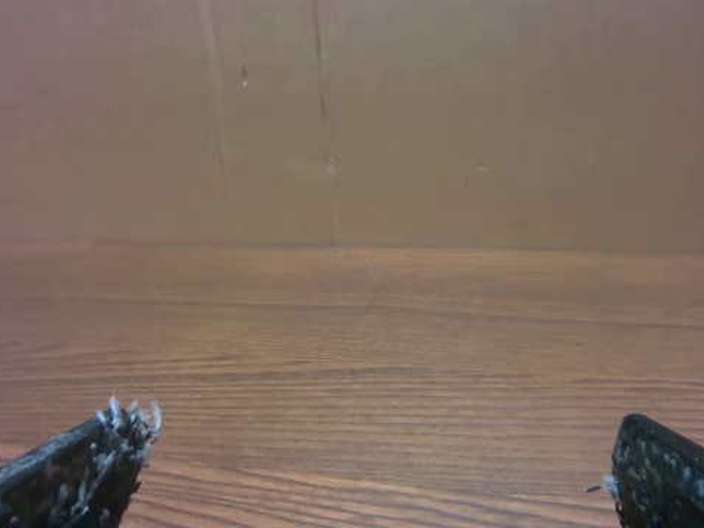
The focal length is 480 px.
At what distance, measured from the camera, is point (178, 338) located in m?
0.48

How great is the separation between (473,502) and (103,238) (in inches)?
26.10

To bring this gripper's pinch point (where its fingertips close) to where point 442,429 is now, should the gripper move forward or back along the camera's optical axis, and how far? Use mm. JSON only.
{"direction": "forward", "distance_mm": 246}

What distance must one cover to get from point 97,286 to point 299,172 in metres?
0.29

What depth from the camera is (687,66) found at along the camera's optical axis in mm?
483

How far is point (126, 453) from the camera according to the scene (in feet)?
0.29

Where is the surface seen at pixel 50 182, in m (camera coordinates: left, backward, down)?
(0.436, -0.718, -0.118)

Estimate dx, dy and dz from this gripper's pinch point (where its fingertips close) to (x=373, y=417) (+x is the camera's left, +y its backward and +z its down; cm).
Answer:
(-1.0, -26.3, 8.1)

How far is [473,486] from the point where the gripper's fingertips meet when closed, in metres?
0.24

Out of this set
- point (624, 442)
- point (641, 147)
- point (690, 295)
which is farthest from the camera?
point (641, 147)

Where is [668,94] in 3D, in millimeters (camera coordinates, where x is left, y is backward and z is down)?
(-349, -497, -187)

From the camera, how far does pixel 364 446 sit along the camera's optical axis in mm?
333

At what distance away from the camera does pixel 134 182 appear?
68.9cm

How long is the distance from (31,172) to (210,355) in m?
0.48

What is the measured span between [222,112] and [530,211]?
41.1 cm

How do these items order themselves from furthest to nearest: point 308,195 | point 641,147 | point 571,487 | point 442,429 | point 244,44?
1. point 308,195
2. point 244,44
3. point 641,147
4. point 442,429
5. point 571,487

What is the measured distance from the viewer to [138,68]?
2.031ft

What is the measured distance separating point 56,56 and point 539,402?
0.70 m

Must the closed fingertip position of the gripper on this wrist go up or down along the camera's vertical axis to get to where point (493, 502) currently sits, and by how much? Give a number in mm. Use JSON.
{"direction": "down", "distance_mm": 111}

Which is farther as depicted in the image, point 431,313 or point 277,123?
point 277,123

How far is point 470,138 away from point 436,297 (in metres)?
0.20

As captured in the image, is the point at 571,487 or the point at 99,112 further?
the point at 99,112

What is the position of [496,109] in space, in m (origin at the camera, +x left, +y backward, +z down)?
(-0.170, -0.545, -0.181)

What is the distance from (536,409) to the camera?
348mm

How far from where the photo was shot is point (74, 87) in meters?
0.65

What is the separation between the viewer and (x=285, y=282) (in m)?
0.58

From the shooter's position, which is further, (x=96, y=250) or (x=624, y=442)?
(x=96, y=250)
